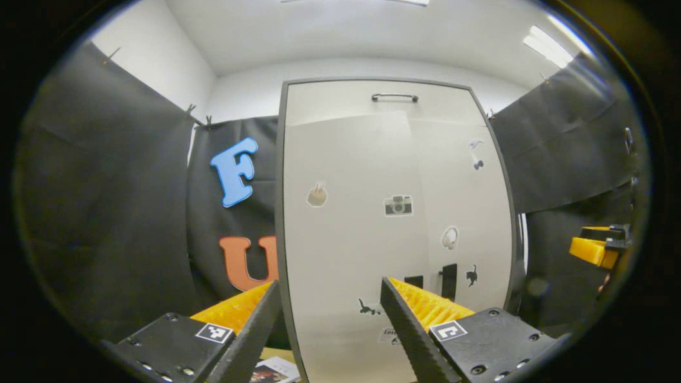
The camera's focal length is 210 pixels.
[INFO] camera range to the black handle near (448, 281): 0.338 meters
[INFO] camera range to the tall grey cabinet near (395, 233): 0.359 meters
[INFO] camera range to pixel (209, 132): 0.945 meters
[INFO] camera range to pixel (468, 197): 0.376 meters
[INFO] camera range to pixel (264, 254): 0.829 meters
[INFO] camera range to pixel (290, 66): 1.559 meters
